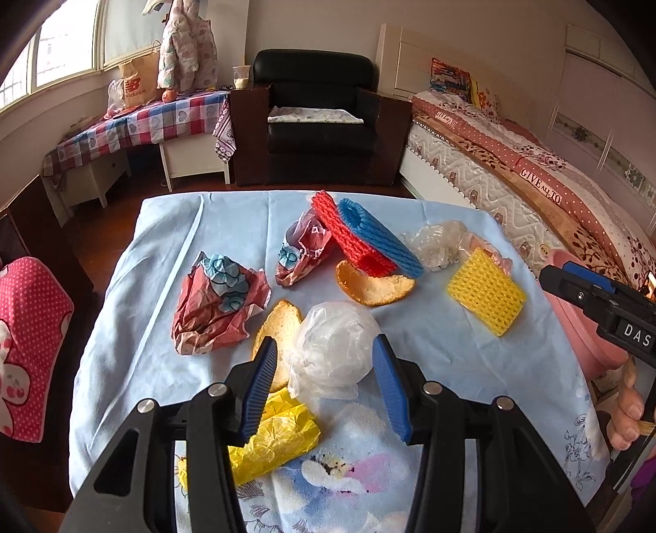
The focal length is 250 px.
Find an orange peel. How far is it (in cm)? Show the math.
Pixel: (370, 285)
Edge pixels: (335, 277), (405, 296)
Apparent size = √((405 − 335)² + (296 − 277)²) = 73 px
Actual size ≈ 6.4 cm
Depth = focal length × actual size / apparent size = 250 × 6.4 / 73 = 21.9 cm
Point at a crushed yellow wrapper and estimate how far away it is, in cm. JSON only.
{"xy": [273, 445], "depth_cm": 11.7}
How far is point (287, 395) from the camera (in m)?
0.146
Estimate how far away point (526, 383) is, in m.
0.172
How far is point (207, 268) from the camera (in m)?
0.173
